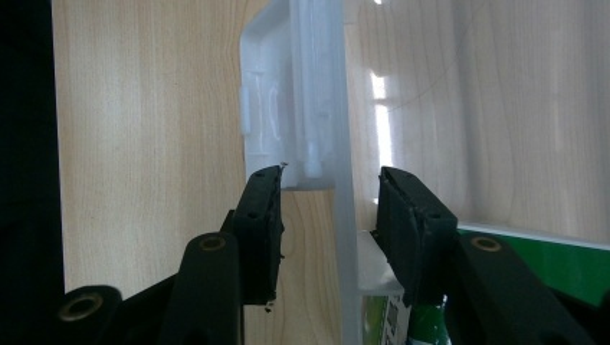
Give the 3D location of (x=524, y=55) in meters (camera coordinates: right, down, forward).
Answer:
(0.126, -0.067, 0.177)

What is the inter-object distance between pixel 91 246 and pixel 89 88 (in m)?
0.093

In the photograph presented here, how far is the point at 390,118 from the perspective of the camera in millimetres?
178

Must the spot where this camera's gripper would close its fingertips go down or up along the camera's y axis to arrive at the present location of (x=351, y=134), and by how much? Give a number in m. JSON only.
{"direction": "up", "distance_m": 0.028}

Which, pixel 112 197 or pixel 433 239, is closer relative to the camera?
pixel 433 239

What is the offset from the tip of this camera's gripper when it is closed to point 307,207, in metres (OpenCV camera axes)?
(-0.007, 0.014, 0.066)

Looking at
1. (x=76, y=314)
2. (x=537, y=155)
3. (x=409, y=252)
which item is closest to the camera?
(x=76, y=314)

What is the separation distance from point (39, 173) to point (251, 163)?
0.492 feet

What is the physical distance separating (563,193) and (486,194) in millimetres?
42

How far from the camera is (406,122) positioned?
178mm

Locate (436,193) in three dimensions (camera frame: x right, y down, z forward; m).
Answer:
(0.074, 0.012, 0.176)

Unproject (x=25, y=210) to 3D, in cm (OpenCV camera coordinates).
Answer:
(-19.0, 2.6, 21.1)

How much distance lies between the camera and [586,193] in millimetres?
173

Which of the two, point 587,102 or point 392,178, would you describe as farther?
point 587,102

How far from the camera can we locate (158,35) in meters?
0.184

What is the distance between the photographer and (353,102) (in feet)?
0.589

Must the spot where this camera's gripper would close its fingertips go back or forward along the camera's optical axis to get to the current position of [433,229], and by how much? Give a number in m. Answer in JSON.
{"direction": "back", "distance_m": 0.042}

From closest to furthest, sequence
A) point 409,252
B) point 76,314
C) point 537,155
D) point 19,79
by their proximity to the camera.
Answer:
point 76,314
point 409,252
point 537,155
point 19,79

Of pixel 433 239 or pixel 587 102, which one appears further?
pixel 587 102

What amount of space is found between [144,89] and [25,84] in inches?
3.75

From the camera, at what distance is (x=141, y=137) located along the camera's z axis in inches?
7.17

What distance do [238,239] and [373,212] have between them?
11.7 cm

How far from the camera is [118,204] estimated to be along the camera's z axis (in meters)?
0.181

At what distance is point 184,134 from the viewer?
0.181 m

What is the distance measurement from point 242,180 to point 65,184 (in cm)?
10.5

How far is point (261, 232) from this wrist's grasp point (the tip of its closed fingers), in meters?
0.044

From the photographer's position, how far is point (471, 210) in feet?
0.574
